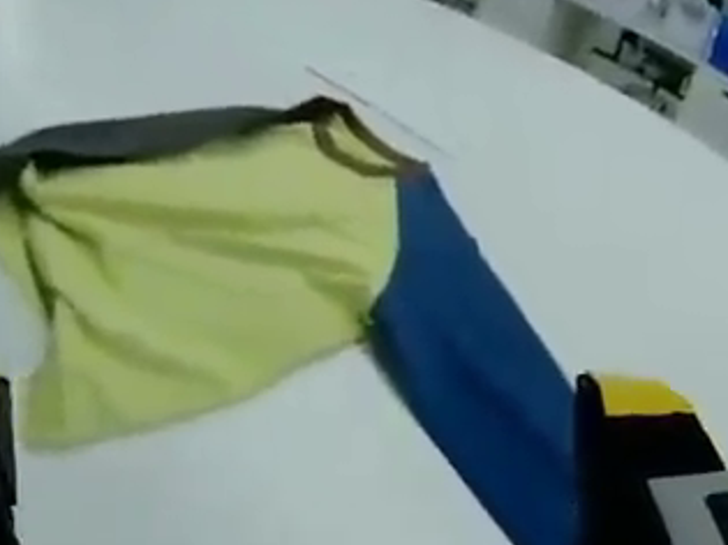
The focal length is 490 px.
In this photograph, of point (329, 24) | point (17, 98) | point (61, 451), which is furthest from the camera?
point (329, 24)

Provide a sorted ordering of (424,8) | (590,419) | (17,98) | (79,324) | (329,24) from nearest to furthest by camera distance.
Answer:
(590,419) → (79,324) → (17,98) → (329,24) → (424,8)

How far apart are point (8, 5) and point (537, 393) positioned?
1030 millimetres

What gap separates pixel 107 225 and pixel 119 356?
114 mm

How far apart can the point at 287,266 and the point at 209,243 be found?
6.3cm

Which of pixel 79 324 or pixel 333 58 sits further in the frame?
pixel 333 58

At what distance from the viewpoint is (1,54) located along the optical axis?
507mm

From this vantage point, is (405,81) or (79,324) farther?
(405,81)

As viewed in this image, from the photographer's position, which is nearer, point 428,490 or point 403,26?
point 428,490

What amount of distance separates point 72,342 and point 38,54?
525mm

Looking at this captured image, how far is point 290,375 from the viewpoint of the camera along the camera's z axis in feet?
1.00

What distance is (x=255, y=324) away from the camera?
0.32m

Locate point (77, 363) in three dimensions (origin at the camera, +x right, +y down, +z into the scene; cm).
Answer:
(-16.5, 6.2, 25.2)

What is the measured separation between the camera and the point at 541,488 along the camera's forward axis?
10.93 inches

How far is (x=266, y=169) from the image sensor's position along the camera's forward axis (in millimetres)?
443

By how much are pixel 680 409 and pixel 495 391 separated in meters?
0.24

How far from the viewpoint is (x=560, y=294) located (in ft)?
1.36

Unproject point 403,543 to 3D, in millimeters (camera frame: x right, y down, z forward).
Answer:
(27, 154, 244)

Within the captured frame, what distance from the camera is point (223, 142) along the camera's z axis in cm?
44.7

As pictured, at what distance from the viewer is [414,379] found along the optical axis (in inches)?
12.33

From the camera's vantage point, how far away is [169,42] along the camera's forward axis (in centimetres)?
62.3

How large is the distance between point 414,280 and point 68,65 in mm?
526

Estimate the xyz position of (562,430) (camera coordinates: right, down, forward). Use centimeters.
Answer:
(14.0, 11.5, 31.2)
